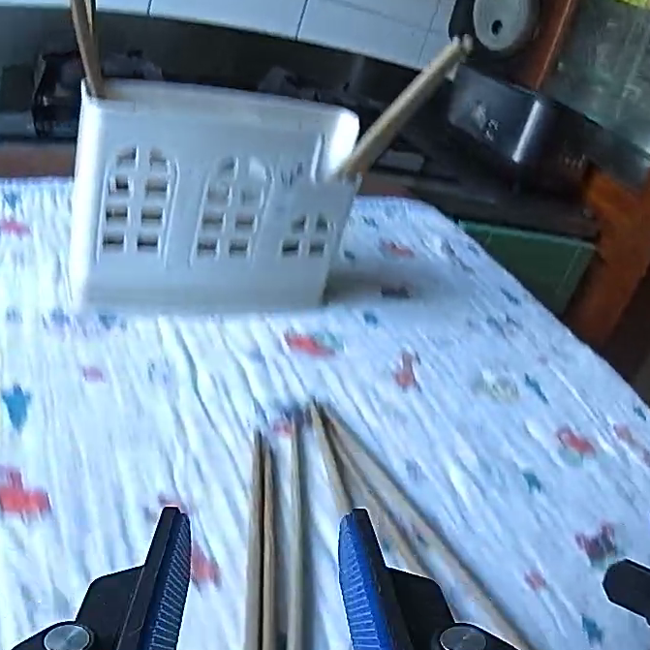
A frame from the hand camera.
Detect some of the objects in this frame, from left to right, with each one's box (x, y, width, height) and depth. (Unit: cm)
1. white plastic basket: [70, 80, 289, 231], 35.3 cm
2. wooden chopstick: [335, 36, 138, 142], 31.1 cm

